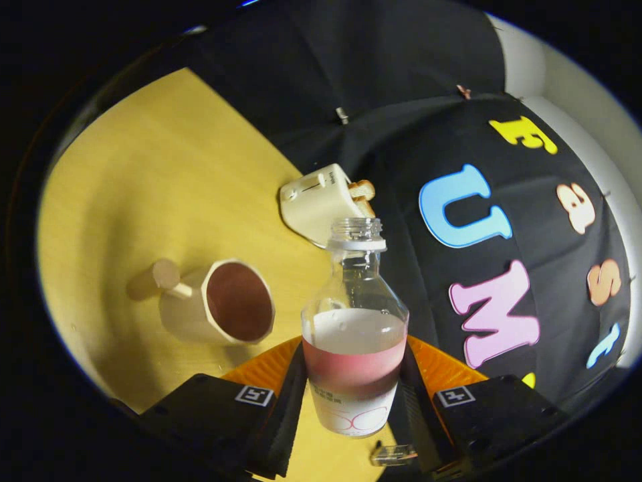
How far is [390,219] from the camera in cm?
72.0

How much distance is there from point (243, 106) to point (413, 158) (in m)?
0.813

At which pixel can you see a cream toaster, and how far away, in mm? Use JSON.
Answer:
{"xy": [320, 200], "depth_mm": 452}

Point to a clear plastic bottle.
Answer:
(355, 335)

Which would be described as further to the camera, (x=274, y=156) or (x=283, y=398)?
(x=274, y=156)

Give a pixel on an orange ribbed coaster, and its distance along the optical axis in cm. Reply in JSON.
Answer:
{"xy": [444, 368], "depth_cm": 7.9}

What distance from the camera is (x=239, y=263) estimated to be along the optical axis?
184 mm

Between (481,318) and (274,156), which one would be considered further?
(274,156)

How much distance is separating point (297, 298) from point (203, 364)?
0.836 feet

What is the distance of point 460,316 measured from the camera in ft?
1.713

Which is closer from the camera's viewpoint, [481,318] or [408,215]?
[481,318]

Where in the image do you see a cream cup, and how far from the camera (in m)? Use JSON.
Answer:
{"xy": [220, 305], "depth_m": 0.205}

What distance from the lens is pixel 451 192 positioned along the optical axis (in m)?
0.650

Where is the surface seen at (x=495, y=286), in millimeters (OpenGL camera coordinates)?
(525, -157, -498)

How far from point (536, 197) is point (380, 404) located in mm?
899

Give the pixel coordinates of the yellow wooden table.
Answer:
[160,174]

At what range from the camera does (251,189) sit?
47.8cm

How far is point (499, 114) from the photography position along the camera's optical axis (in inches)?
25.03

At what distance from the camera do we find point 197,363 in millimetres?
173

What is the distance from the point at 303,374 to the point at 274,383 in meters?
0.027

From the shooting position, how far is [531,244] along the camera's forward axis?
471 mm

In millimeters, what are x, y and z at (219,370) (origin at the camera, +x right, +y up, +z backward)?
(-126, -164, -189)
